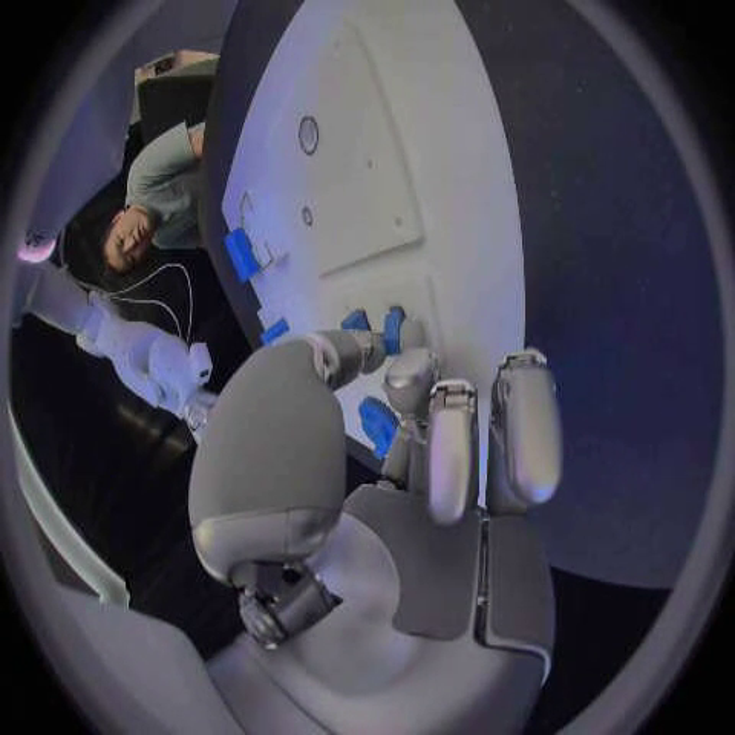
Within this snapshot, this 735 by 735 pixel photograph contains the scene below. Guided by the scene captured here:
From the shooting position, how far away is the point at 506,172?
0.209 feet

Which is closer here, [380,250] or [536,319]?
[536,319]

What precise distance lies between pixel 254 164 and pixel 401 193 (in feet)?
0.564

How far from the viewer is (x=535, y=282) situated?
0.260 feet

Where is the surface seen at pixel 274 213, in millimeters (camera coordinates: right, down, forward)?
(-93, -119, 165)

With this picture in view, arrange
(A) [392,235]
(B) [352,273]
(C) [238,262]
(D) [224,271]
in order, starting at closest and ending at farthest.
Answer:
1. (A) [392,235]
2. (B) [352,273]
3. (C) [238,262]
4. (D) [224,271]

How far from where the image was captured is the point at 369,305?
15.4cm

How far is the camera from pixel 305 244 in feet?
0.530

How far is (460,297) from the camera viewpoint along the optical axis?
110 mm

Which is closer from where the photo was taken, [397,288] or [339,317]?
[397,288]

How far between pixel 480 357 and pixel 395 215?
3.31 inches

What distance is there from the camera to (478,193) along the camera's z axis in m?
0.076

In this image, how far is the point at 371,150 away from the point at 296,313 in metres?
0.184

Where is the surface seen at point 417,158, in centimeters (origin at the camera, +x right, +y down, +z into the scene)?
(2.3, -8.5, 8.3)

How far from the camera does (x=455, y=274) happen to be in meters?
0.105

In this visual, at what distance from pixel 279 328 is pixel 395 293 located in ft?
0.593

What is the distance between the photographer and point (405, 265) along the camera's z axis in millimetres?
122

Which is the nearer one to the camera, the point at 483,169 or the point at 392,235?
the point at 483,169

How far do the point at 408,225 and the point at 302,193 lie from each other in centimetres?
9.1

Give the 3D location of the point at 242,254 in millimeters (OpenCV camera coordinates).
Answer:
(-174, -122, 232)

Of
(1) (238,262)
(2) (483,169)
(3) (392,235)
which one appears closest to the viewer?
(2) (483,169)

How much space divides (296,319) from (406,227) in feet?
0.615

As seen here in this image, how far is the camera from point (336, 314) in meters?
0.189
